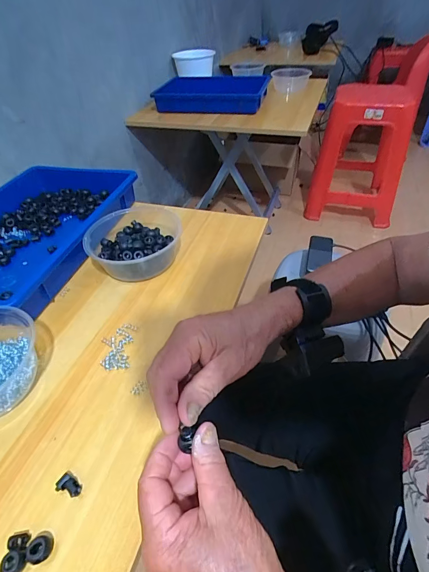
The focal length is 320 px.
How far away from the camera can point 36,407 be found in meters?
0.348

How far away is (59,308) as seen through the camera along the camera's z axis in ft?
1.493

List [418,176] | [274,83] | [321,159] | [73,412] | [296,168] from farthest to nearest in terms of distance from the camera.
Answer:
[418,176] > [296,168] > [321,159] > [274,83] > [73,412]

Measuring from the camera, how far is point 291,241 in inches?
53.94

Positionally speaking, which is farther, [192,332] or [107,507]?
[107,507]

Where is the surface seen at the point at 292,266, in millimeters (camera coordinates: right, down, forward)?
(191, -49, 792)

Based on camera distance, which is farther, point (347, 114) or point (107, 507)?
point (347, 114)

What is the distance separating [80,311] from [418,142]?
2.113 meters

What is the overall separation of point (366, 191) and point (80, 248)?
5.053 ft

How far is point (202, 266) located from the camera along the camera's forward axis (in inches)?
19.90

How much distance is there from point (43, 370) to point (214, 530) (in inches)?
11.07

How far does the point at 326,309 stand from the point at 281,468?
0.217 m

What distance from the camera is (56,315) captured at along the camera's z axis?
1.459 ft

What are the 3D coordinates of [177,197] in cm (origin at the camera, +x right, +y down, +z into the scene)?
(-17.5, -42.0, 153.3)

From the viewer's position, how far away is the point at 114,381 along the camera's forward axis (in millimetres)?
367

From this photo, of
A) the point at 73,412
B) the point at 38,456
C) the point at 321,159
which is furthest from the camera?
the point at 321,159

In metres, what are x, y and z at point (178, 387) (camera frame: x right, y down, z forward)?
(-0.028, 0.079, 0.250)

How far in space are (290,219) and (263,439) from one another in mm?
1139

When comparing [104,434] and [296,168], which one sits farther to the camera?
[296,168]

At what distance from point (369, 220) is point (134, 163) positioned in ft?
3.199

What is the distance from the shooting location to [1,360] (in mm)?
372

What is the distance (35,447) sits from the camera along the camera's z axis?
317 mm

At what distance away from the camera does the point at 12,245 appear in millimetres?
549
